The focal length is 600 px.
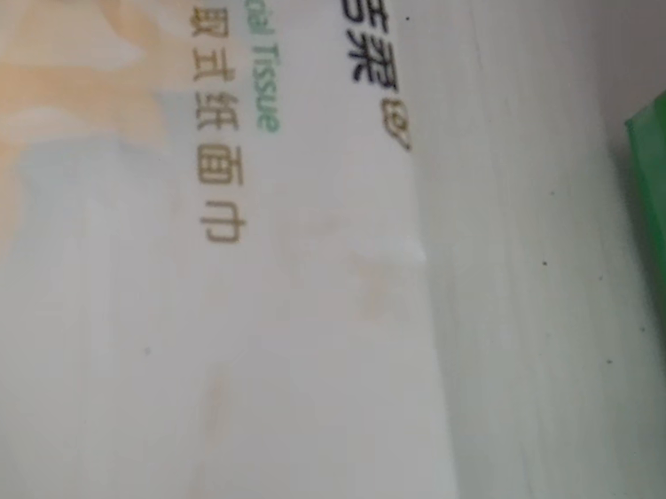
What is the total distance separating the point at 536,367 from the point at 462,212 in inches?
1.33

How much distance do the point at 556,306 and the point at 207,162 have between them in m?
0.091

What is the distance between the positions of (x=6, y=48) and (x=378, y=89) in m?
0.052

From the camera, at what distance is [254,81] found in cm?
8.5

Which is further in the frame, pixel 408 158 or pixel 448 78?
pixel 448 78

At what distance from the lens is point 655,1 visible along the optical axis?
0.590 feet

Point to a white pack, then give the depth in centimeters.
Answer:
[108, 334], 6.6 centimeters

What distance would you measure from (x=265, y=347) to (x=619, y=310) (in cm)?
9.8

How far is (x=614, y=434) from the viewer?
136 mm

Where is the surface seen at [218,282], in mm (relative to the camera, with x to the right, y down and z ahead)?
(-14, 4, 73)

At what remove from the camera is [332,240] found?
0.080 meters

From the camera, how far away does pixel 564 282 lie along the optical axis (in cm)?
14.6

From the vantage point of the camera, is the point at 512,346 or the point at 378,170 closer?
the point at 378,170

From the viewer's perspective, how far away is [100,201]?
0.072m

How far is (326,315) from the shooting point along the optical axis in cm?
7.6

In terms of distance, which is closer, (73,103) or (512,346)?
(73,103)

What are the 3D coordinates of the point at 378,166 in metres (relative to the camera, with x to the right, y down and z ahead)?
(0.005, -0.010, 0.086)

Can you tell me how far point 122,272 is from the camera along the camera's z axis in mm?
69
